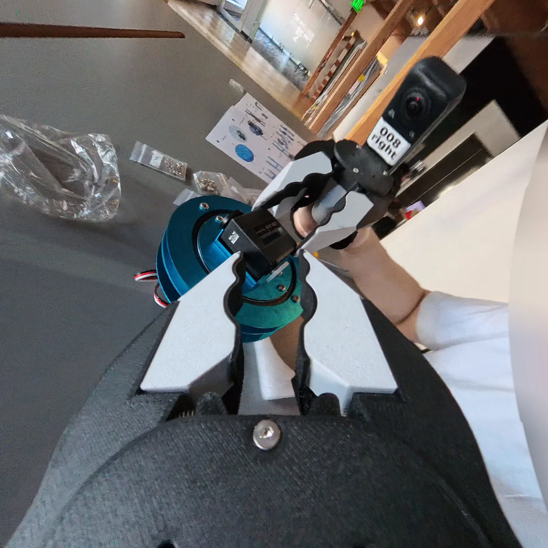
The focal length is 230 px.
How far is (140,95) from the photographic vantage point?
1.135ft

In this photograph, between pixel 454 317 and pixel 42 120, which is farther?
pixel 454 317

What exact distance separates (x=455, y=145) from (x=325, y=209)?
239.24 inches

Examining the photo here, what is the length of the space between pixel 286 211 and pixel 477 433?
310 millimetres

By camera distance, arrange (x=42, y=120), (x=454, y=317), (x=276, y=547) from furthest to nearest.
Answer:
(x=454, y=317), (x=42, y=120), (x=276, y=547)

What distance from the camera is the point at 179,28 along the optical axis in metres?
0.637

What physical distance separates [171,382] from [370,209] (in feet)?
0.680

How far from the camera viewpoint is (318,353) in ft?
0.236

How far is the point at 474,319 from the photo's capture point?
0.317m

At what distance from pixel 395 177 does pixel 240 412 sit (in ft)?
11.470

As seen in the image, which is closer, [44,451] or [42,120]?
[44,451]

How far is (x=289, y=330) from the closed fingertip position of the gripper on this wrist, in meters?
0.135

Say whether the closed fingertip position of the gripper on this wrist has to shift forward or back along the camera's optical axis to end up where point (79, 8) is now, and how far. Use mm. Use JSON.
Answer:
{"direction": "forward", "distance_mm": 229}

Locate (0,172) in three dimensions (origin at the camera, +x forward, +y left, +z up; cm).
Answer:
(16.1, 19.2, 7.1)

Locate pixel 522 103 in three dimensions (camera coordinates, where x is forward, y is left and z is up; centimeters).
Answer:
(392.9, -425.1, 291.9)

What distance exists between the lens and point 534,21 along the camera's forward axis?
3.304 meters

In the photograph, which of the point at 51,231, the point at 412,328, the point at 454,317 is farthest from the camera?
the point at 412,328

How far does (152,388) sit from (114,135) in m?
0.322

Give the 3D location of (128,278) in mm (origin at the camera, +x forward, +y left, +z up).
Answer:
(190, 121, -4)

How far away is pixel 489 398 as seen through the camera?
0.827 feet

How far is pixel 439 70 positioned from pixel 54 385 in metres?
0.328

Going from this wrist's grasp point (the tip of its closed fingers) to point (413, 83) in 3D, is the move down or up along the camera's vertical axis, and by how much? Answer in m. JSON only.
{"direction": "up", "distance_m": 0.133}

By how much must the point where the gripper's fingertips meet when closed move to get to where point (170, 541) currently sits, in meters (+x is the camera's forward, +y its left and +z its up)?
(-0.115, 0.016, -0.058)

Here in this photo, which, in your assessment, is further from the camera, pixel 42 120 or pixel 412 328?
pixel 412 328

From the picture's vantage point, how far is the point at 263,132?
515 mm

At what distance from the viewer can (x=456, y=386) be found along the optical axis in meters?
0.281

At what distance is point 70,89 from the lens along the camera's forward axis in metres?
0.269
